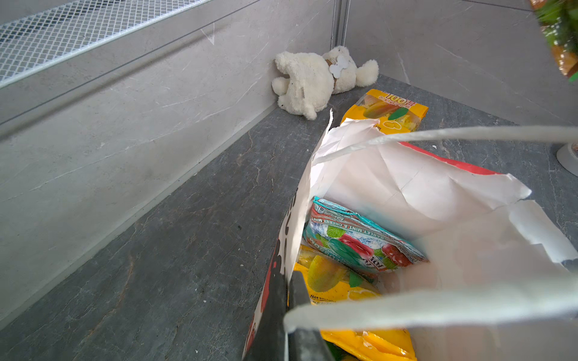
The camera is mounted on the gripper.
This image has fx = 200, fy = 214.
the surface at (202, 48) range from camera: 38.2 centimeters.
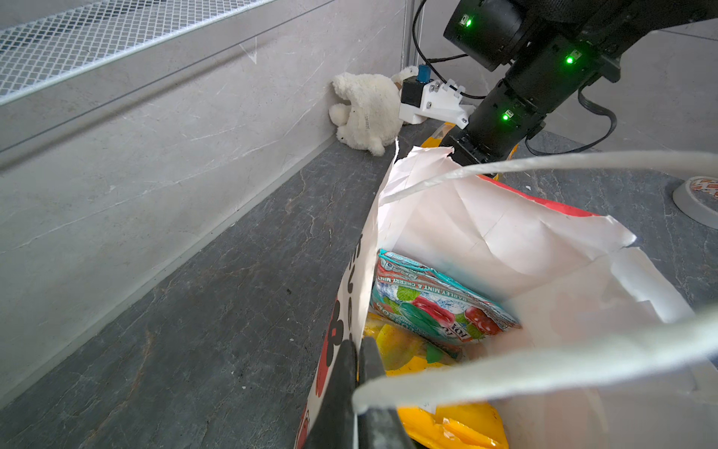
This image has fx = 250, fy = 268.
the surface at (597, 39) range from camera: 17.6 centimeters.
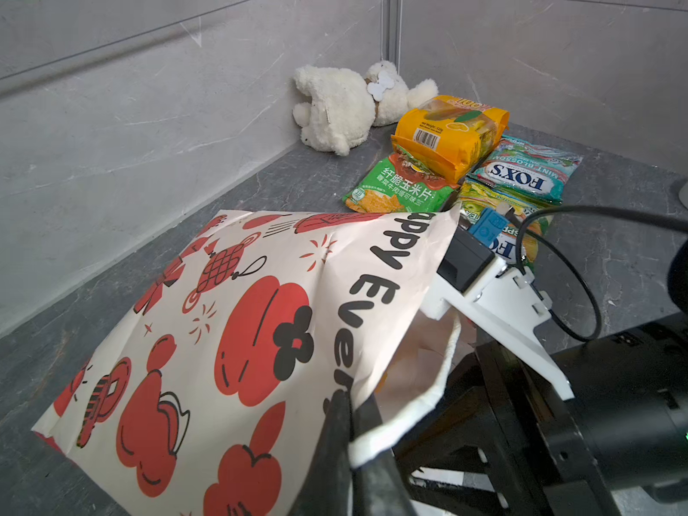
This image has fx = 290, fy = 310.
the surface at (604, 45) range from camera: 45.4 centimeters.
